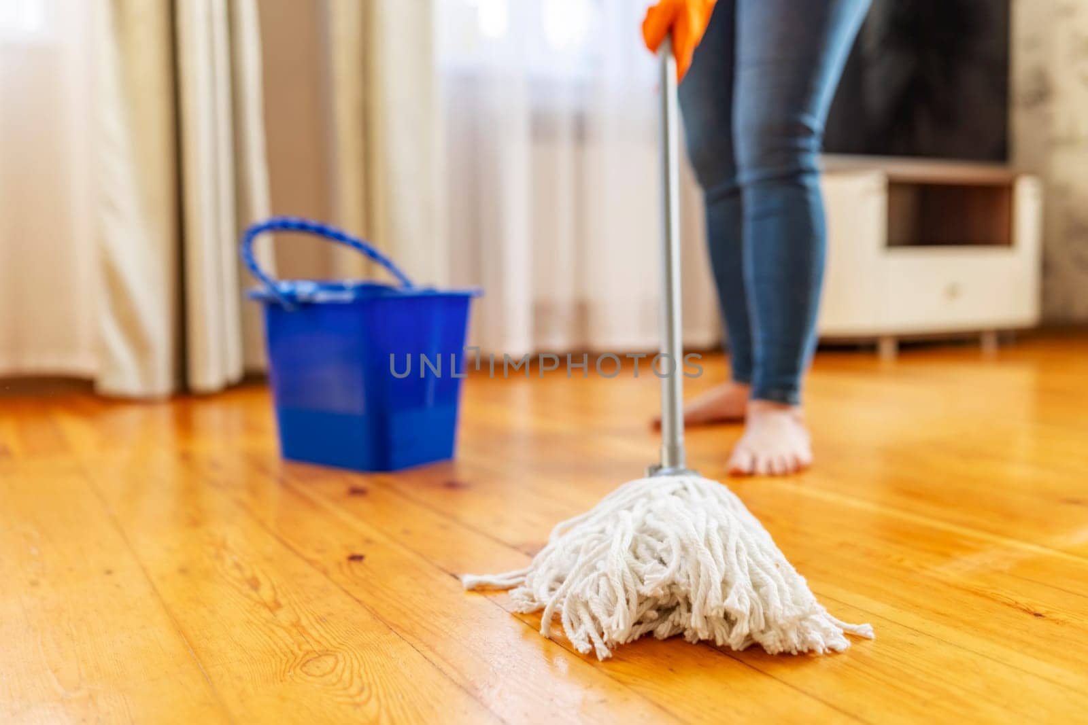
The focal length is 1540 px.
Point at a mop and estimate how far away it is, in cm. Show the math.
Position in the image: (670, 527)
Edges: (666, 40), (674, 632)
Apparent size = sqrt((674 - 666)**2 + (632 - 40)**2) = 592 px
Actual size ~ 52.8 cm
Distance = focal length * actual size / apparent size = 1540 * 52.8 / 592 = 137.4 cm
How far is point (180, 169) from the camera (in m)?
2.643
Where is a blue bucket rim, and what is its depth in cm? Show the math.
Position in the image: (344, 290)
Edges: (246, 293), (481, 290)
Apparent size = sqrt((481 - 246)**2 + (293 - 290)**2) = 235 px
Actual size ~ 31.5 cm
Distance = focal length * actual size / apparent size = 1540 * 31.5 / 235 = 206.4 cm
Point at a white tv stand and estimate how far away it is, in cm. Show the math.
Position in the image: (928, 249)
Edges: (828, 251), (1039, 246)
Apparent size = sqrt((1039 - 828)**2 + (251 - 246)**2) = 211 px
Actual size ~ 46.8 cm
Distance = focal length * actual size / apparent size = 1540 * 46.8 / 211 = 341.6 cm
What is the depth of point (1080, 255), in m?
3.868
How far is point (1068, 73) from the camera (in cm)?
387.8
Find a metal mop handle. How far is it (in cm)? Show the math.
Position in the image: (670, 272)
Edges: (667, 37), (674, 471)
Apparent size = sqrt((674 - 667)**2 + (471 - 37)**2) = 434 px
Actual size ~ 42.8 cm
Distance = focal length * actual size / apparent size = 1540 * 42.8 / 434 = 151.9 cm
